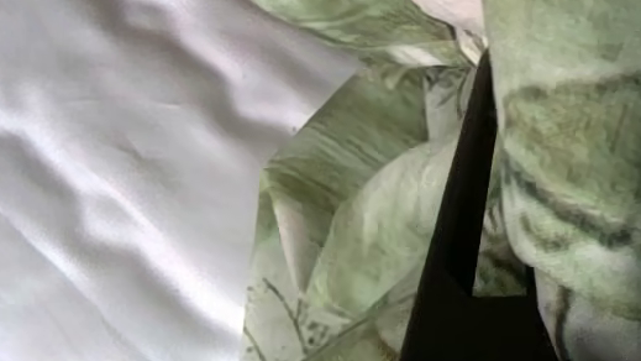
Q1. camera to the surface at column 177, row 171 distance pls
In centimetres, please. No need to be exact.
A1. roughly 29 centimeters

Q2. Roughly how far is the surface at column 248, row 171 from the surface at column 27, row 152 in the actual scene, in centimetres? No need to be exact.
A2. roughly 8 centimeters

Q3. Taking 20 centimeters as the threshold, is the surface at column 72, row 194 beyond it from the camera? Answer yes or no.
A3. yes

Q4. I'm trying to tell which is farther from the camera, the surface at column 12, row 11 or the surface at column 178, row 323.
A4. the surface at column 12, row 11

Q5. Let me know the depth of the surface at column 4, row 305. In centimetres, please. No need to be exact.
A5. roughly 29 centimeters

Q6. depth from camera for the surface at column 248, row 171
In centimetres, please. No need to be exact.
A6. roughly 29 centimeters

